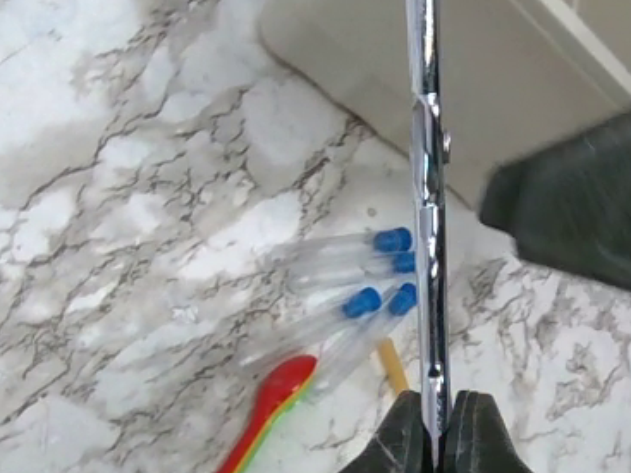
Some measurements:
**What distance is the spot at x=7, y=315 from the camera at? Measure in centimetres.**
29.0

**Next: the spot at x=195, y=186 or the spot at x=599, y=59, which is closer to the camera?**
spot at x=599, y=59

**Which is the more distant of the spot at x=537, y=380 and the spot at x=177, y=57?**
spot at x=537, y=380

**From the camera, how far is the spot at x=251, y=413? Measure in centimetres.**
32.4

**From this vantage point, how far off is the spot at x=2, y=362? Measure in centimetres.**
28.3

